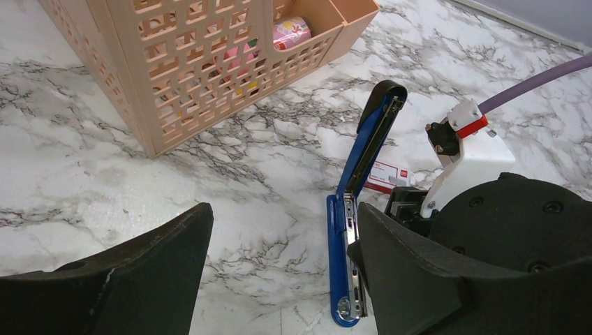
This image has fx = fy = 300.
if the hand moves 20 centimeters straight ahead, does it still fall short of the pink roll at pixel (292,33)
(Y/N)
Y
